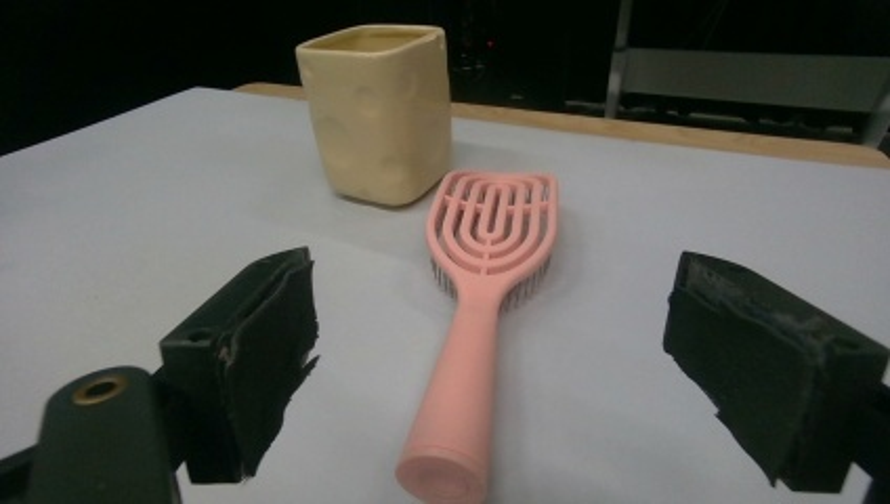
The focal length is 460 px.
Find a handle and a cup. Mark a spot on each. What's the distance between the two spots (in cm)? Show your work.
Handle: pixel (443, 465), depth ≈ 14.8 cm
Cup: pixel (374, 66), depth ≈ 27.3 cm
Offset across the image ≈ 18.5 cm
Depth offset = 27.3 − 14.8 = 12.5 cm
Total distance = √(offset across the image² + depth offset²) = √(18.5² + 12.5²) = 22.3 cm
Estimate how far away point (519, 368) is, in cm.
21.4
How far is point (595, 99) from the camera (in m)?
1.677
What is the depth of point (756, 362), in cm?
7.2
